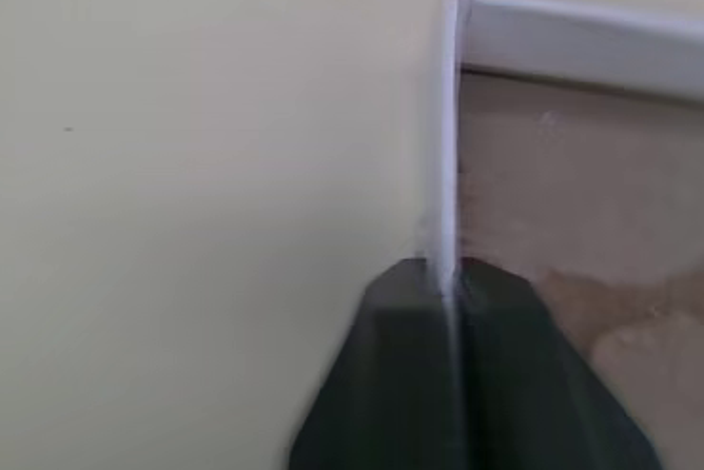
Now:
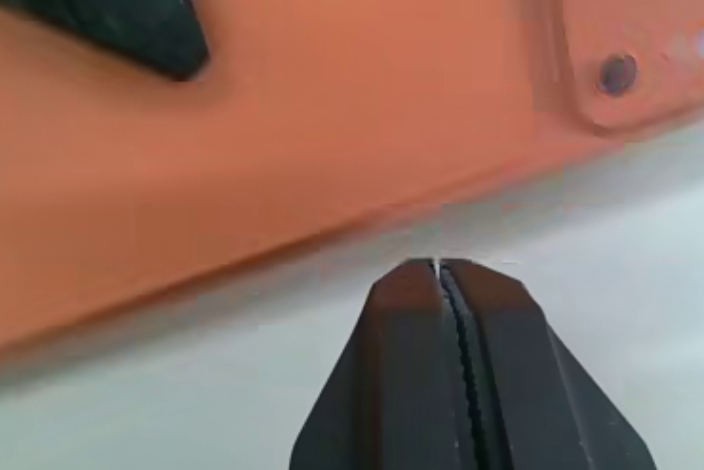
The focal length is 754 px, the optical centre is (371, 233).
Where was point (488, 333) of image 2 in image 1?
on the gripper
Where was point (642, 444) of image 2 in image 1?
on the gripper
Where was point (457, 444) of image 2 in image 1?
on the gripper
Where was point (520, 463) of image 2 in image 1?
on the gripper
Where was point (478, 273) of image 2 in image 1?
on the gripper
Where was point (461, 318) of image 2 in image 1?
on the gripper
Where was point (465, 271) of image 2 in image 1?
on the gripper
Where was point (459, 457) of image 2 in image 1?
on the gripper
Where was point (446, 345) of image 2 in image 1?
on the gripper
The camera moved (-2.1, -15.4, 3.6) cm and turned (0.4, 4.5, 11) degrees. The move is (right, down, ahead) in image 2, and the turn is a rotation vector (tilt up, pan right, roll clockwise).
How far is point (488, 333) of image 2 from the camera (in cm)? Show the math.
In image 1: it moves with the camera, so can't triangulate
Depth ≈ 7.4 cm
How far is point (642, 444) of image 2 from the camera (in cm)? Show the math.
In image 1: it moves with the camera, so can't triangulate
Depth ≈ 6.7 cm
